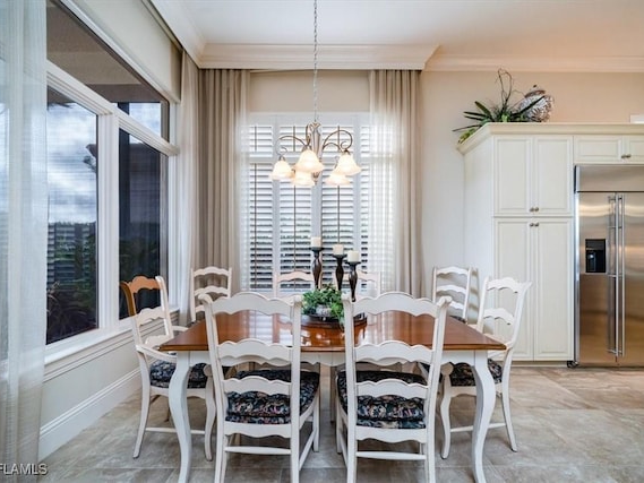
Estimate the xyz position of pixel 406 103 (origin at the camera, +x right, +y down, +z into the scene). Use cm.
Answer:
(91, -147, 384)

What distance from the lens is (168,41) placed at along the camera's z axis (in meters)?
3.45

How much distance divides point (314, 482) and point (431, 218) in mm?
2928

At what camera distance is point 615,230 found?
3304 millimetres

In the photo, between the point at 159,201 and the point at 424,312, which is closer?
the point at 424,312

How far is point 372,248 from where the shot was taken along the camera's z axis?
152 inches

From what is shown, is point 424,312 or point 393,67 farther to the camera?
point 393,67

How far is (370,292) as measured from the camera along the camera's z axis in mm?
3886

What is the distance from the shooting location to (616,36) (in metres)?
3.54

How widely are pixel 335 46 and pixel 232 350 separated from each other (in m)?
3.31

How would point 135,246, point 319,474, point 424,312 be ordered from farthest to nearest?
point 135,246
point 319,474
point 424,312

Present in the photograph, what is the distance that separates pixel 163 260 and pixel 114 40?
6.33 feet

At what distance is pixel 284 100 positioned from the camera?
4013 mm

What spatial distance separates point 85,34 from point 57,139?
30.3 inches

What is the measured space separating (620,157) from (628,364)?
77.3 inches

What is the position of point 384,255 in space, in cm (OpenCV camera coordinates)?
(67, 14, 384)

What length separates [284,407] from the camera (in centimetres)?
170

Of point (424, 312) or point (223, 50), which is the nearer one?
point (424, 312)

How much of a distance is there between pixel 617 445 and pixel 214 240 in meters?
3.61

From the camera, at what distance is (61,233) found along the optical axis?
234 centimetres

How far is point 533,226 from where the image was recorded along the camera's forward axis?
11.1ft

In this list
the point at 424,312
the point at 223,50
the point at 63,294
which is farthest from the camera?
the point at 223,50

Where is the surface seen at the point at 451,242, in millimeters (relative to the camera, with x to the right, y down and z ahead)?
(1445, 13, 4021)
